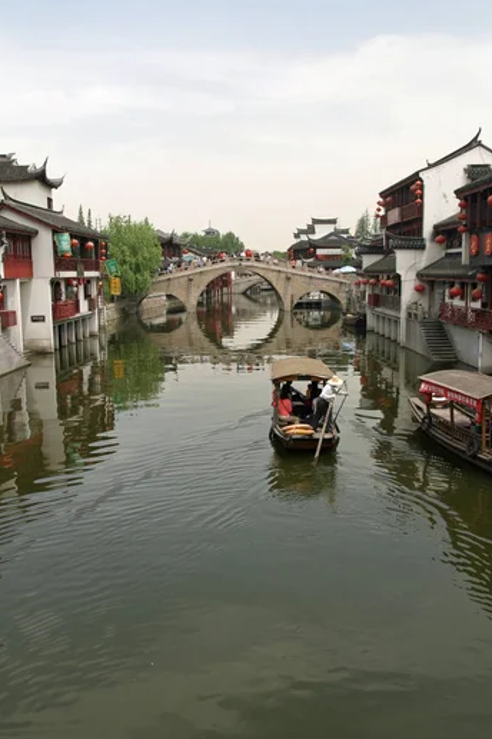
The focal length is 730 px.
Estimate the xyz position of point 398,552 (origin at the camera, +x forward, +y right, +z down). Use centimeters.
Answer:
(1314, 273, 328)

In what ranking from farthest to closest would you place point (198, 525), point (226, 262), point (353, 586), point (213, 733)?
point (226, 262)
point (198, 525)
point (353, 586)
point (213, 733)

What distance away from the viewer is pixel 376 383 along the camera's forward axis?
31.0 metres

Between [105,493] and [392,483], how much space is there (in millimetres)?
6588

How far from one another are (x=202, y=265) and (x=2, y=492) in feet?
178

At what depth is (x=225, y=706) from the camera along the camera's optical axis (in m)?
8.77

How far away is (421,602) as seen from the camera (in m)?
11.3

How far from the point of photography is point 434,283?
40184mm

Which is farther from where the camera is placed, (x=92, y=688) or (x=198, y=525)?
(x=198, y=525)

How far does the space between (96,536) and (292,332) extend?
4166cm

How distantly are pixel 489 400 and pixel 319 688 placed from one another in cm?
1008

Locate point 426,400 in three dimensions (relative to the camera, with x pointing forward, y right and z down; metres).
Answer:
(20.67, 5.10, 0.89)

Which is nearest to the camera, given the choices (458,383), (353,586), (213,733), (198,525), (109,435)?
(213,733)

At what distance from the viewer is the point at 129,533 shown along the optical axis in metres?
13.7

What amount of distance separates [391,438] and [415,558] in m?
8.72

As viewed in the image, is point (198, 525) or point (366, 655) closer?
point (366, 655)

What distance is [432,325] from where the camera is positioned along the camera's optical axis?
37.2 meters

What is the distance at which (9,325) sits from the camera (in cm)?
3297

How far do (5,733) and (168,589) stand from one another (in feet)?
12.1

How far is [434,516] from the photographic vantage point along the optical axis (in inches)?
591

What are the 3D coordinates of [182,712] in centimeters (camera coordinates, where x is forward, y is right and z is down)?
(867, -76, 408)

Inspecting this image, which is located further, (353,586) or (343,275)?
(343,275)

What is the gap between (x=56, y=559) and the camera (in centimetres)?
1267
